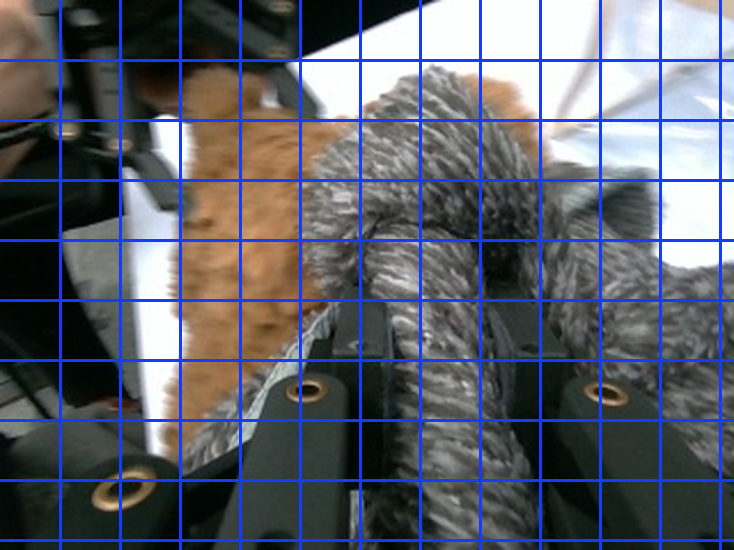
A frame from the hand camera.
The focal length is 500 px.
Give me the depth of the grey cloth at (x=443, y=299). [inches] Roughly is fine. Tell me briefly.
I'd estimate 3 inches.

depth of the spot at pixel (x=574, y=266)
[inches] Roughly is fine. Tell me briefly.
About 4 inches from the camera.

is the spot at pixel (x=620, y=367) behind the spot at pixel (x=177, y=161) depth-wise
No.

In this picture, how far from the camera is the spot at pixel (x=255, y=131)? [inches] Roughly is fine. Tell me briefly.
Looks like 8 inches.

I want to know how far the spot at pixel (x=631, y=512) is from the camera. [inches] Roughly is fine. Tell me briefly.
2 inches, roughly.

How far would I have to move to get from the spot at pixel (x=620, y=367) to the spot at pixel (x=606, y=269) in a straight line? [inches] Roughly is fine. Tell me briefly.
Looks like 1 inch.

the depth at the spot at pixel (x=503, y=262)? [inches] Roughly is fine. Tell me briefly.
About 4 inches.

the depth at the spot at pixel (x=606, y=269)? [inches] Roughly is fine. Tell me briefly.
4 inches, roughly.

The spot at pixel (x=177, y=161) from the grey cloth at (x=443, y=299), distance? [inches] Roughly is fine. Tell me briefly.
Straight line: 16 inches.

